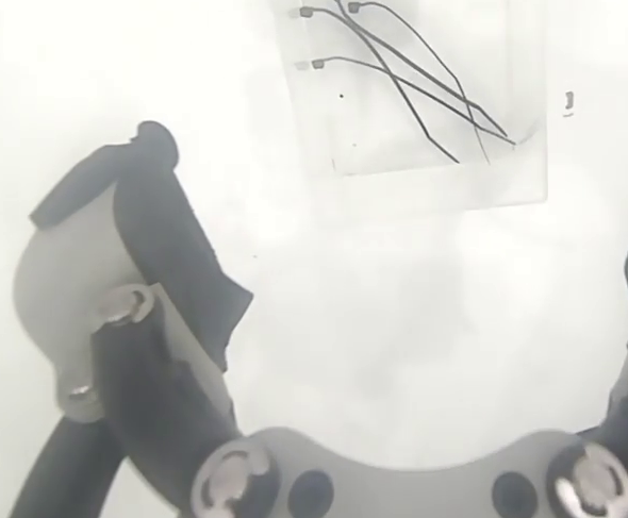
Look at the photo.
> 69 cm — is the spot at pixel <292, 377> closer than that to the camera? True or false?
true
